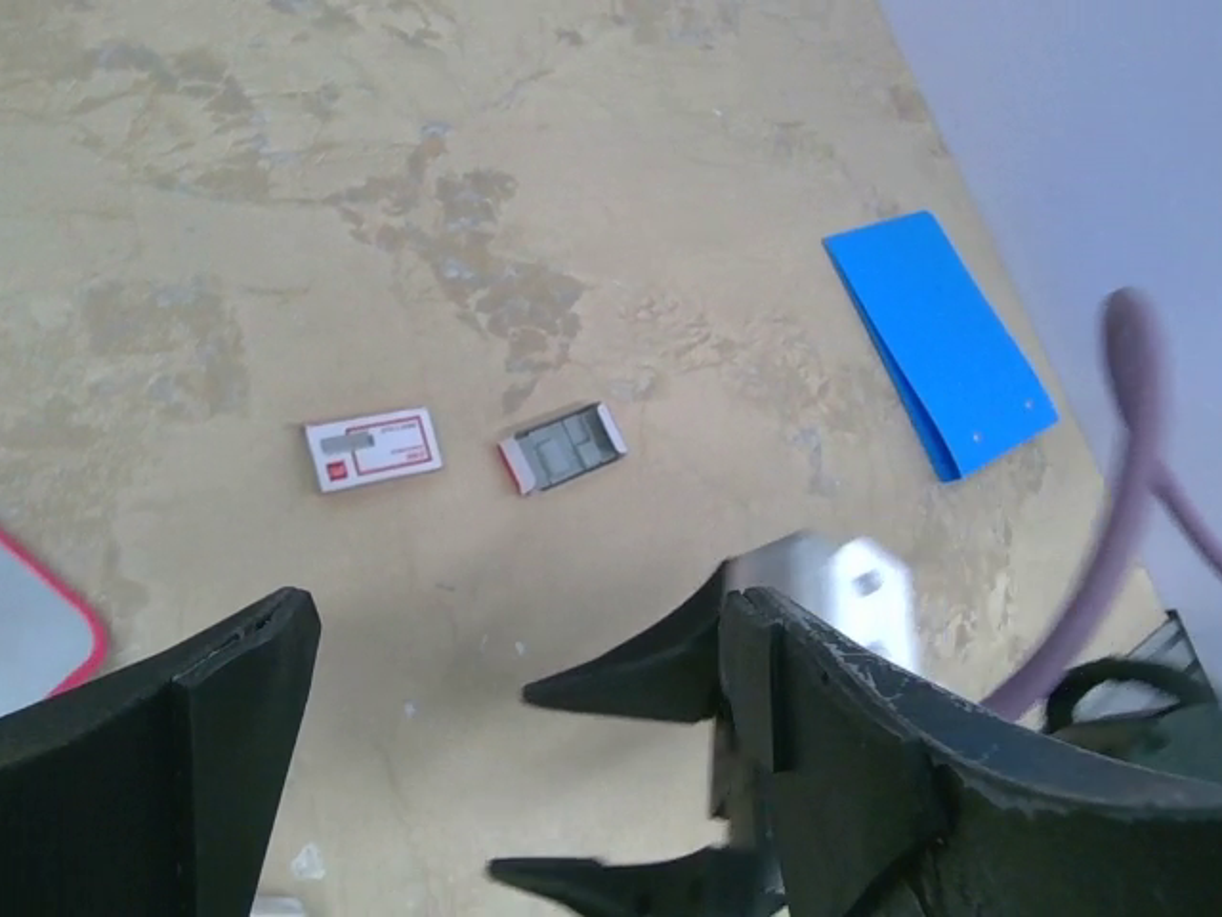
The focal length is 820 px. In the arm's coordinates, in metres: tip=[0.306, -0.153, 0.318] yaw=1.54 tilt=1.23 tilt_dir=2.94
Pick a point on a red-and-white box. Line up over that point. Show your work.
Red-and-white box: pixel (379, 447)
Where the gripper would land: (293, 715)
Error right in the picture ≈ 0.026 m
Error up in the picture ≈ 0.139 m
Picture right, in the arm's axes = (cos(yaw), sin(yaw)) = (cos(1.54), sin(1.54)) = (0.031, 1.000)
Picture up, in the arm's axes = (-sin(yaw), cos(yaw)) = (-1.000, 0.031)
Move = error right × picture right + error up × picture up = 0.026 × (0.031, 1.000) + 0.139 × (-1.000, 0.031) = (-0.138, 0.030) m
New position = tip + move = (0.306, -0.153) + (-0.138, 0.030) = (0.168, -0.123) m
Length of the move = √((-0.138)² + 0.030²) = 0.141 m
Lined up before the move (within 0.02 m)? 0.141 ≥ 0.02, so no
